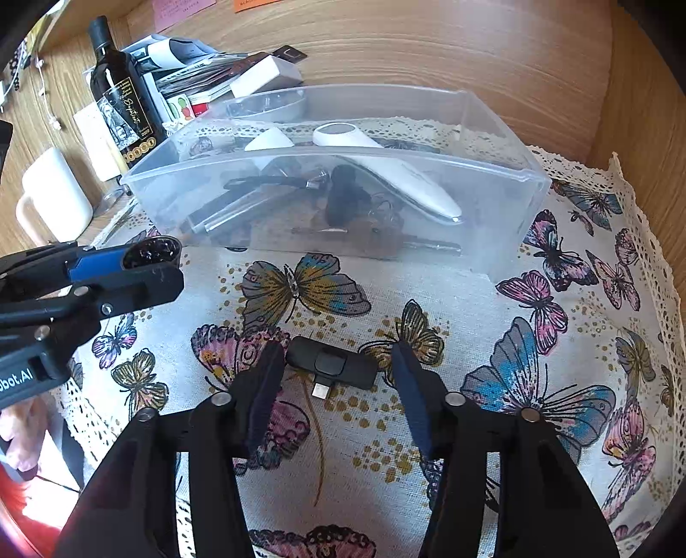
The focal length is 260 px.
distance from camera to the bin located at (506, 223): 11.0 cm
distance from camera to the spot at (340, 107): 22.1 cm
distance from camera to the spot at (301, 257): 16.3 cm
